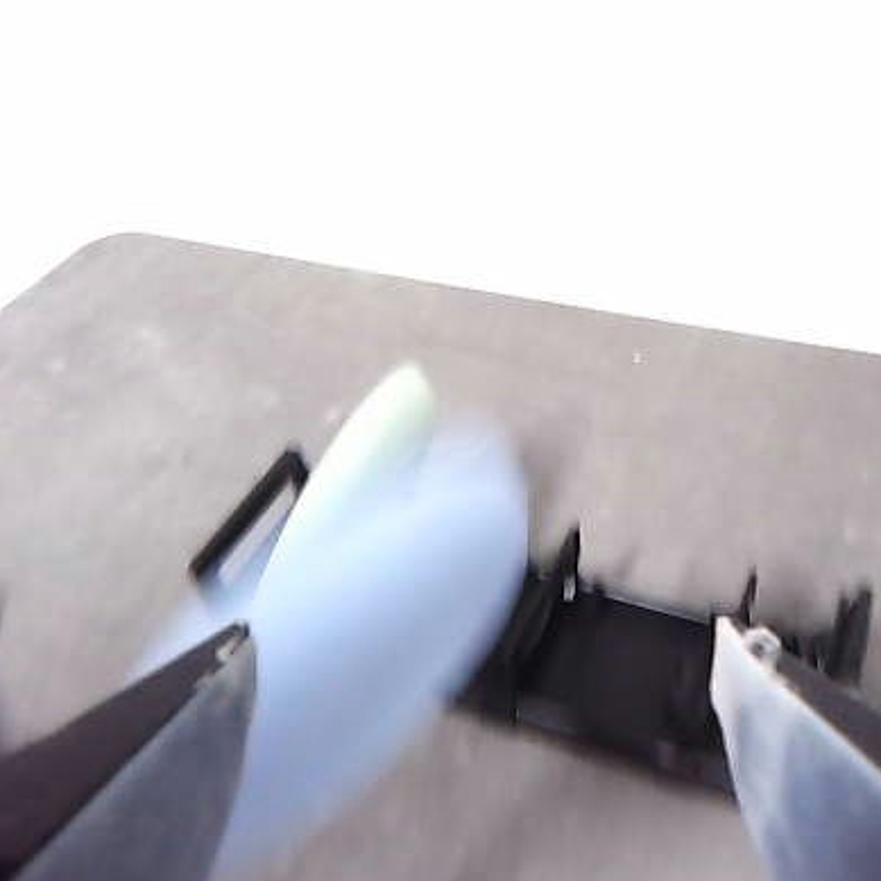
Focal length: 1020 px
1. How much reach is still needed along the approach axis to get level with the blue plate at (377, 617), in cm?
27.6 centimeters
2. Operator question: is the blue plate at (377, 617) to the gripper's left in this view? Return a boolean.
True
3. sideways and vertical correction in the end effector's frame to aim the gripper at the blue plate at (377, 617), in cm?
5.5 centimeters to the left, 15.8 centimeters down
